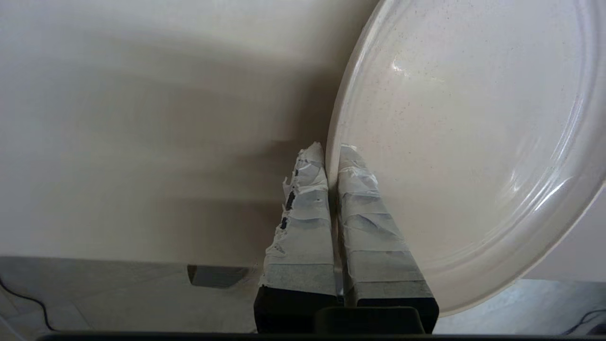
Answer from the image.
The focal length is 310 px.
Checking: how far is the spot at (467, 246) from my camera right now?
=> 7.9 in or so.
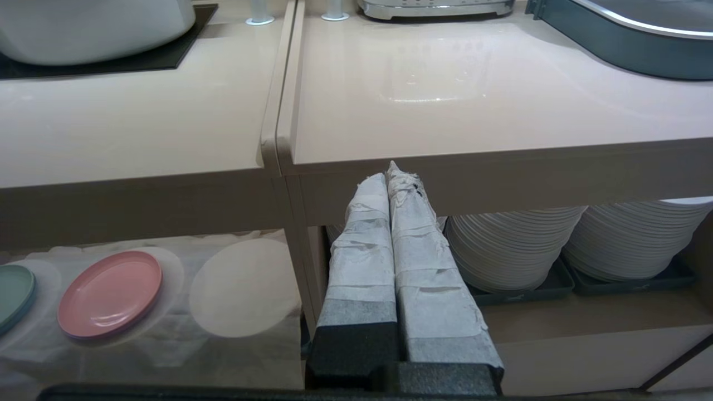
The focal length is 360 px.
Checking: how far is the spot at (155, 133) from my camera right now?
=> 16.2 in or so.
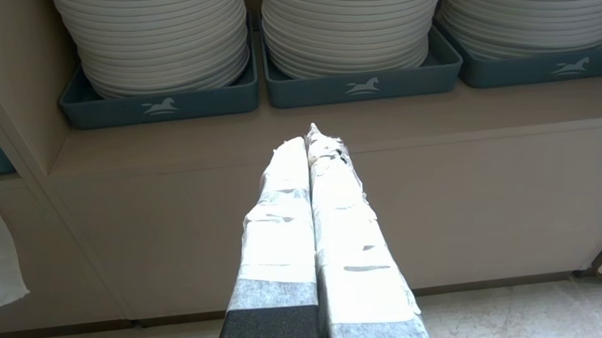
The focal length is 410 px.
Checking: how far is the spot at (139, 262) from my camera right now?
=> 23.1 in or so.
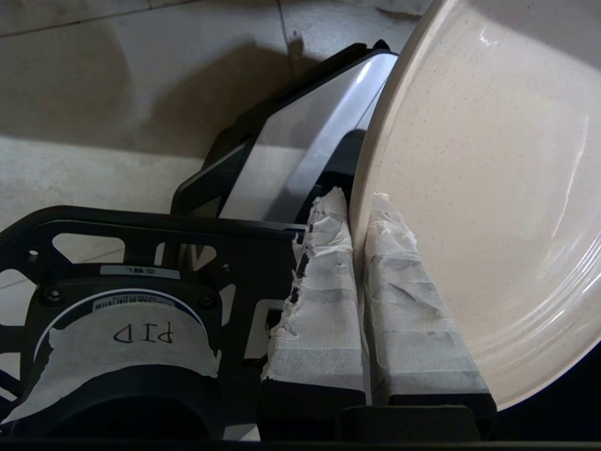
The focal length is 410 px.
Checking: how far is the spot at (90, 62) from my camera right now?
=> 22.6 in or so.
